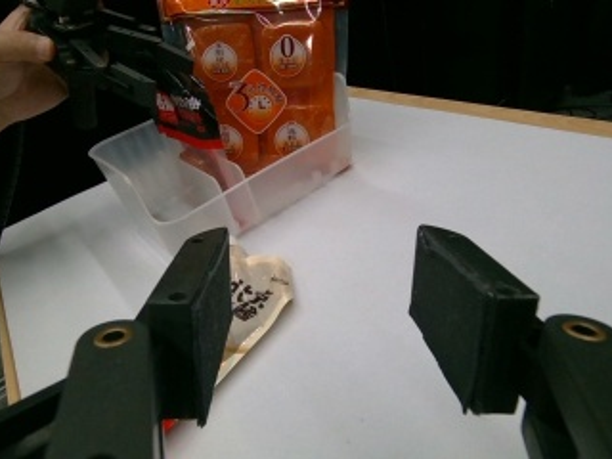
What distance separates the spot at x=284, y=77 from the camera? Reply in plain English. Measured from the camera, the spot at x=284, y=77 is 40.5 centimetres away.
Depth estimate for the spot at x=578, y=113, please. Reply in plain English. The scene depth at the spot at x=578, y=113 is 180.0 centimetres.
need distance the spot at x=268, y=217 to the spot at x=33, y=58
Reply in plain English. The segment joining the spot at x=268, y=217 and the spot at x=33, y=58 has a length of 23.6 centimetres.
How far into the scene is the spot at x=322, y=375, counting from the camera? Reply in plain English. The spot at x=322, y=375 lies at roughly 24.3 centimetres from the camera.
Please give distance of the spot at x=322, y=375 from the spot at x=578, y=113. Reply in plain English. Measured in 3D, the distance from the spot at x=322, y=375 to the spot at x=578, y=113 is 201.5 centimetres.
Do you think the spot at x=33, y=58 or the spot at x=274, y=393 is closer to the camera? Reply in plain English. Depth-wise, of the spot at x=33, y=58 and the spot at x=274, y=393, the nearer is the spot at x=274, y=393.
